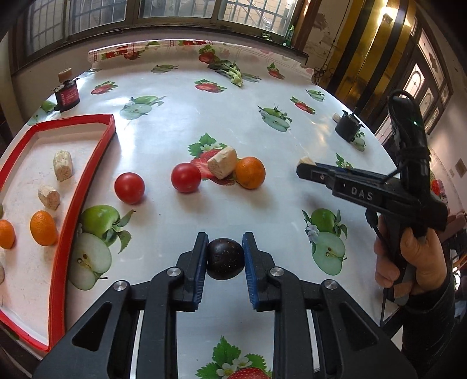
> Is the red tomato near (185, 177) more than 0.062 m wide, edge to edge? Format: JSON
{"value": false}
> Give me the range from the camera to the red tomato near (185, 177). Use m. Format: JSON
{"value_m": 0.176}
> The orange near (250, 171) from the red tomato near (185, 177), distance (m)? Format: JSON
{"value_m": 0.069}
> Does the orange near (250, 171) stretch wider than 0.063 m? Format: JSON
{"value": false}
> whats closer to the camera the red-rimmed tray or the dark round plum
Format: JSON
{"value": "dark round plum"}
